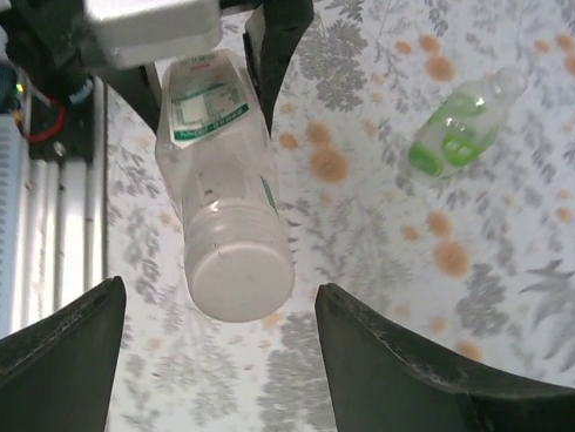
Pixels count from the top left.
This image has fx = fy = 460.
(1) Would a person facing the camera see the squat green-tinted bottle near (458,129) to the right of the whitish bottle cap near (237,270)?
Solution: no
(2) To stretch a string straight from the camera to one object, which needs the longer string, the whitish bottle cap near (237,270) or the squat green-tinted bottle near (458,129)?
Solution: the squat green-tinted bottle
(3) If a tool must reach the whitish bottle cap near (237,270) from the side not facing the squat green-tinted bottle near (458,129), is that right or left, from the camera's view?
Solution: left
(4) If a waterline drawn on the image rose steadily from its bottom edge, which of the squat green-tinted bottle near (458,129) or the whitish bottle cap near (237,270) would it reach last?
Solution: the squat green-tinted bottle
